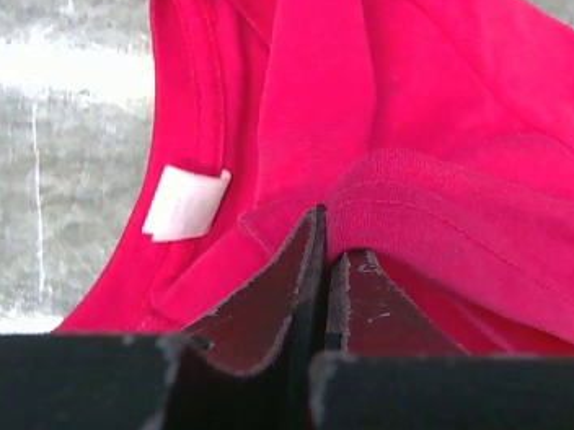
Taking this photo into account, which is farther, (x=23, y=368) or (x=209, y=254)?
(x=209, y=254)

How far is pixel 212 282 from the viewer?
23.5 cm

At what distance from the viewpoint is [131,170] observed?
0.248 meters

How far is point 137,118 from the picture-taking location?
0.809 feet

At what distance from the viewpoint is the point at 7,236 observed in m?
0.245

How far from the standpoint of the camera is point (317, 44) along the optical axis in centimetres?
21.7

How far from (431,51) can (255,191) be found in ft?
0.269

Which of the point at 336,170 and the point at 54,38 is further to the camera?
the point at 54,38

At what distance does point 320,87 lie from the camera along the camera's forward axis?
219mm

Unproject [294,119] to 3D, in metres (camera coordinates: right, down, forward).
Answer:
(0.003, -0.033, 0.222)

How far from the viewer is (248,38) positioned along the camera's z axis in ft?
0.802

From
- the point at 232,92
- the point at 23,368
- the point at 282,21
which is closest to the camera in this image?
the point at 23,368

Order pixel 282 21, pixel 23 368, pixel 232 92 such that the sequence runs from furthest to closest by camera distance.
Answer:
pixel 232 92 → pixel 282 21 → pixel 23 368

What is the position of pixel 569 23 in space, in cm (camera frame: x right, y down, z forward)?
(12.4, -8.4, 26.2)

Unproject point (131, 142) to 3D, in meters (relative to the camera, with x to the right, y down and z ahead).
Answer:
(-0.058, -0.028, 0.247)

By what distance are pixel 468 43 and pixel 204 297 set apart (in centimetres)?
13.3

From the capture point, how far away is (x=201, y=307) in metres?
0.235

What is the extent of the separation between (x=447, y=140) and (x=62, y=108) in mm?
143

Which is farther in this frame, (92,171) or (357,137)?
(92,171)

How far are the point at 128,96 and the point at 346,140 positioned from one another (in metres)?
0.087

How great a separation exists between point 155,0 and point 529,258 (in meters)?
0.162

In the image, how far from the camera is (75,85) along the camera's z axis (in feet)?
0.799

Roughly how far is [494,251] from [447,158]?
0.143 ft
